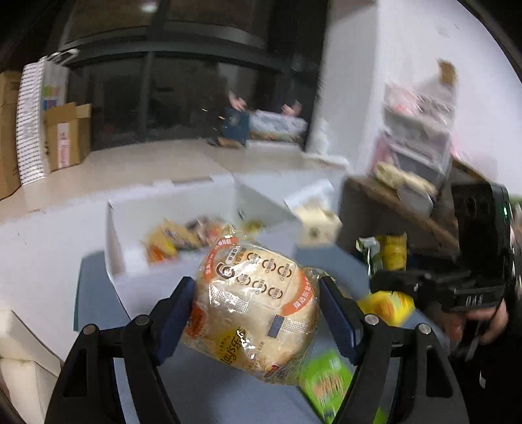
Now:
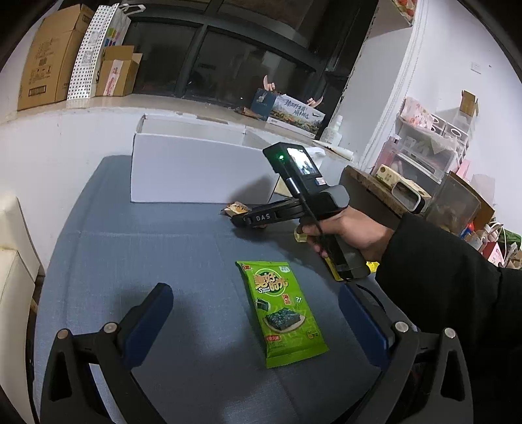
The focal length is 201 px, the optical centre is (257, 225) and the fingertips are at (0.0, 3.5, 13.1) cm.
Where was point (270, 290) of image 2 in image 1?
[330, 398]
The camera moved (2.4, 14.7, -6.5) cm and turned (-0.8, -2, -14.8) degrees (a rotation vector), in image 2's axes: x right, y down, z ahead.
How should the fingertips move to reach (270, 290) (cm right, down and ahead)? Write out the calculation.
In image 1: (330, 398)
Lens distortion: too large to triangulate
Estimated depth ≈ 23.9 cm
Right of the camera ≈ 1.6 cm
Down from the camera ≈ 7.9 cm
From the fingertips = (right, down, depth) − fingertips = (1.6, 7.9, 23.9) − (0.0, 3.5, 13.1) = (1.6, 4.4, 10.8) cm
Between the fingers? no
